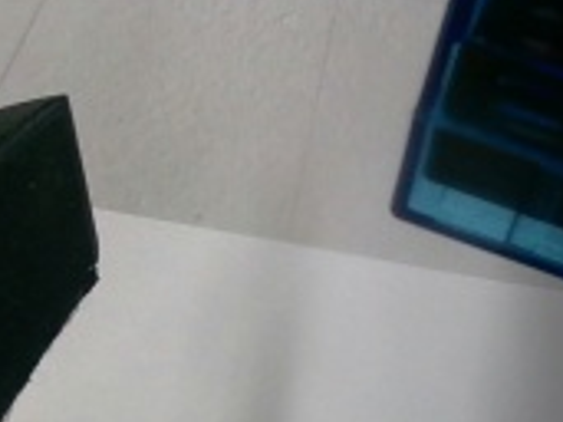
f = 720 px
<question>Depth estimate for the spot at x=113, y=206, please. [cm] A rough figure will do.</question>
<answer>Somewhere near 20 centimetres.</answer>
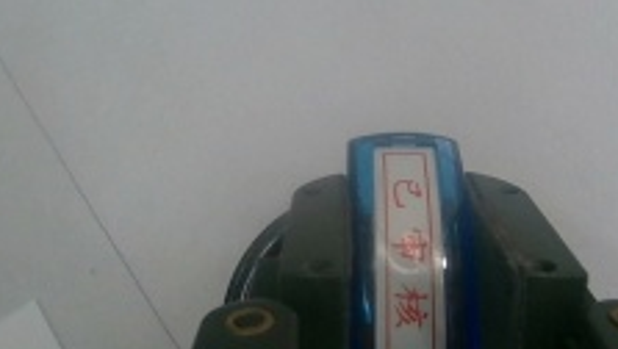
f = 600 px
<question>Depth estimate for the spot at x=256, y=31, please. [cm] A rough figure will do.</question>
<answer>Somewhere near 19 centimetres.</answer>
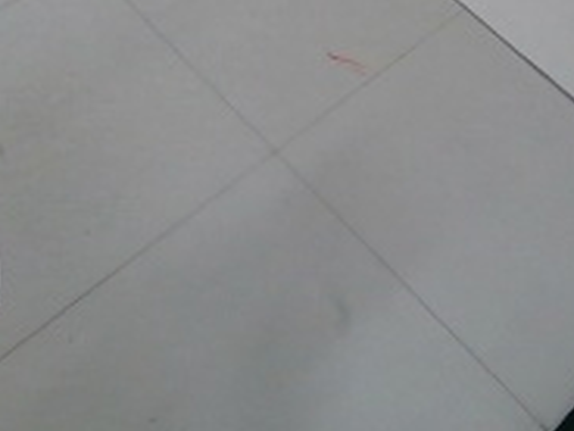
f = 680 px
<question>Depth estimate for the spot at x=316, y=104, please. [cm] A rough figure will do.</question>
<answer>Somewhere near 21 centimetres.</answer>
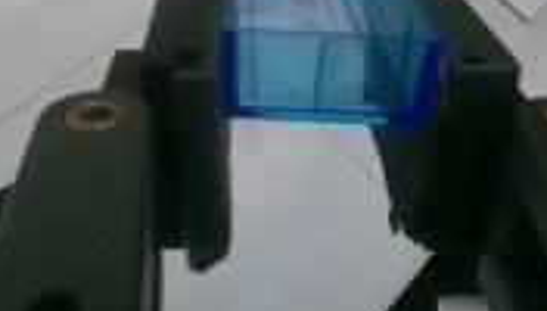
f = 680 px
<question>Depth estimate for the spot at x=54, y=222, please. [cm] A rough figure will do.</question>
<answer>Somewhere near 6 centimetres.</answer>
